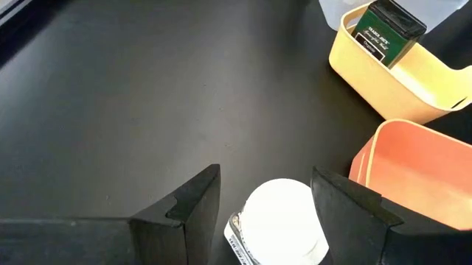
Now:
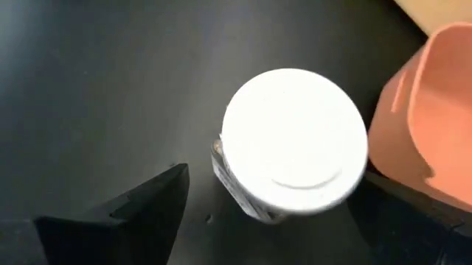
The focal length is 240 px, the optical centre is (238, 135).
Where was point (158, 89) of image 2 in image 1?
[175, 162]
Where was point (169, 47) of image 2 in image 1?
[184, 127]
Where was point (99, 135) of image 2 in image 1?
[126, 202]
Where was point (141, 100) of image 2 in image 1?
[162, 171]
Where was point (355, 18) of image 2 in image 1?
[328, 101]
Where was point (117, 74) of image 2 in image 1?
[142, 150]
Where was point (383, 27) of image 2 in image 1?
[351, 108]
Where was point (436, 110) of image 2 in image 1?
[396, 175]
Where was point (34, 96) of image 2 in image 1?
[75, 169]
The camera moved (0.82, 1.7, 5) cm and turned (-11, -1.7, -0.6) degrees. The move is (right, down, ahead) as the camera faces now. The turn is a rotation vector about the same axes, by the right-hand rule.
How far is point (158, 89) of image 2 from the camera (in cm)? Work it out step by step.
Match in image 1: (175, 162)
Lens distortion: small
Without the rotation = (175, 162) rotated by (11, 1.7, 0.6) degrees = (183, 115)
Shift in y = 115 − 89 = 26 px
Pixels from centre = 115 − 135 = -20 px
Depth = (focal length × move down − pixels from centre × move ahead) ÷ shift = (240 × 1.7 − (-20) × 5) ÷ 26 = (408 − (-100)) ÷ 26 = 508 ÷ 26 = 19.5 cm
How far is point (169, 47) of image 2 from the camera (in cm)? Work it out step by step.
Match in image 1: (184, 127)
Lens distortion: small
Without the rotation = (184, 127) rotated by (11, 1.7, 0.6) degrees = (191, 80)
Shift in y = 80 − 47 = 33 px
Pixels from centre = 80 − 135 = -55 px
Depth = (focal length × move down − pixels from centre × move ahead) ÷ shift = (240 × 1.7 − (-55) × 5) ÷ 33 = (408 − (-275)) ÷ 33 = 683 ÷ 33 = 20.7 cm
